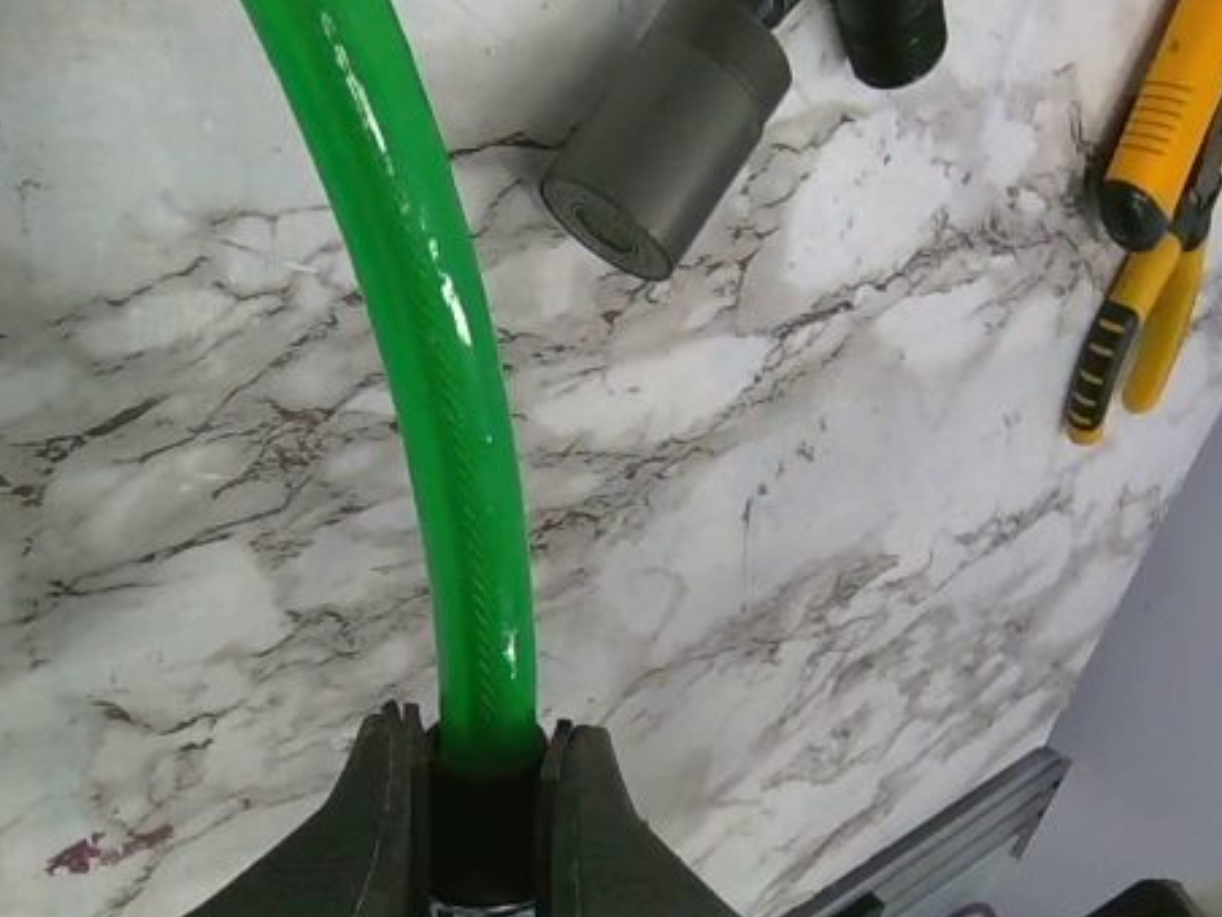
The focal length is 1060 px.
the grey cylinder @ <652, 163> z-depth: 170 millimeters.
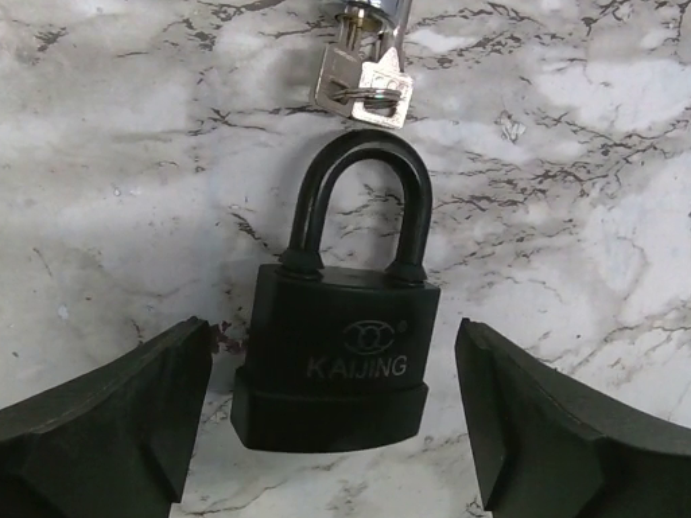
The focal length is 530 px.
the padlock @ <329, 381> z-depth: 143 millimeters.
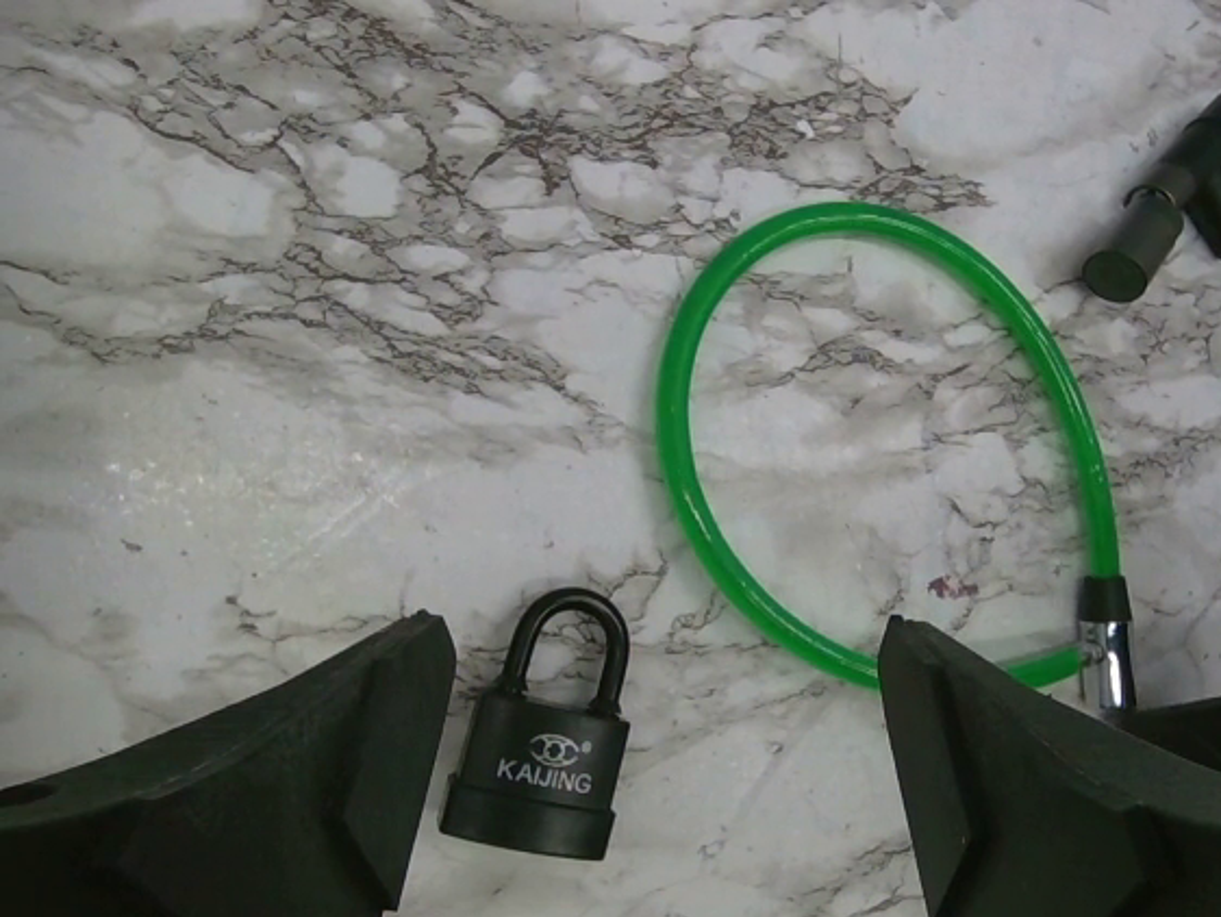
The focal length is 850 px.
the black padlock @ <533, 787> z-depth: 279 millimeters.
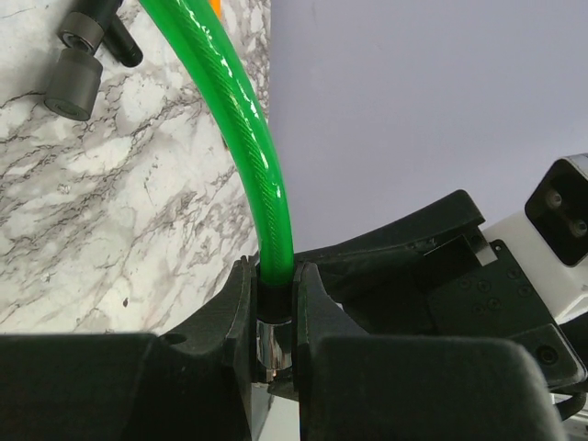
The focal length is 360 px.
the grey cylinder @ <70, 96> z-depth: 232 millimeters.
